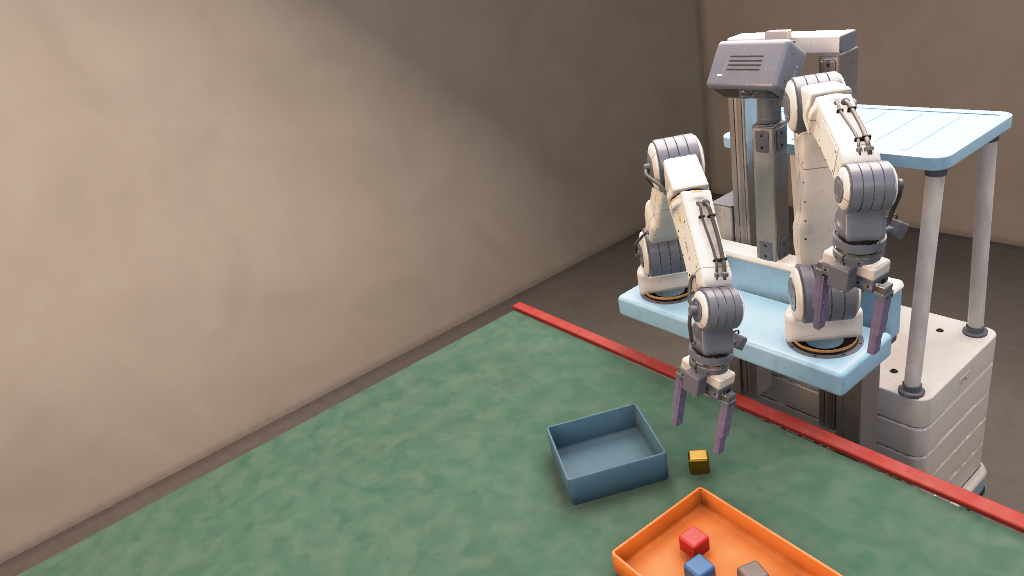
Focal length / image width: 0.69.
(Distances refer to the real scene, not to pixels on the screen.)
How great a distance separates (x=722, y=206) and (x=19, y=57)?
86.29 inches

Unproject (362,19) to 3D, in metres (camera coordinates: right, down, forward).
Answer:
(-0.604, -1.084, 2.882)

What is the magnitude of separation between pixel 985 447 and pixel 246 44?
2840 mm

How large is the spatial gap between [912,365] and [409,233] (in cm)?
222.8

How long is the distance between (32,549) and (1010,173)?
13.895 feet

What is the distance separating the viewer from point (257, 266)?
2.868m

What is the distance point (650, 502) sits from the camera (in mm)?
1216

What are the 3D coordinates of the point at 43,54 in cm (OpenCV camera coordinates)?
(-149.7, -74.6, 228.1)

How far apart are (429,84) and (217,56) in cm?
89.4

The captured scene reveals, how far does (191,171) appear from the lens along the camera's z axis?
2.632 metres

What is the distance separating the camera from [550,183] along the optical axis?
369.4 cm

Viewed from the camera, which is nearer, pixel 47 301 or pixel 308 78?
pixel 47 301

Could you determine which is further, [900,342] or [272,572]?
[900,342]

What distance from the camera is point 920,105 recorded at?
3.319m

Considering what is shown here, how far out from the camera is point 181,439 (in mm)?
2853

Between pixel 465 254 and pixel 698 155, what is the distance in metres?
2.329

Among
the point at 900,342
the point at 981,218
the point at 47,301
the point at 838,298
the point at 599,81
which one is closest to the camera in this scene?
the point at 838,298

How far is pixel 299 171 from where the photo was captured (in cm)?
287.8

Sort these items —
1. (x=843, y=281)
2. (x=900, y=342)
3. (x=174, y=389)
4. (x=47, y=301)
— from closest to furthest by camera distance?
(x=843, y=281) → (x=900, y=342) → (x=47, y=301) → (x=174, y=389)

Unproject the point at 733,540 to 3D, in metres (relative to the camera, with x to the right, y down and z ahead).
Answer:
(0.343, 0.391, 1.106)

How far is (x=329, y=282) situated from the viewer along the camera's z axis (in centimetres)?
307.6

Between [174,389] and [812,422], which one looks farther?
[174,389]

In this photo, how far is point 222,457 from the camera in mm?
2903
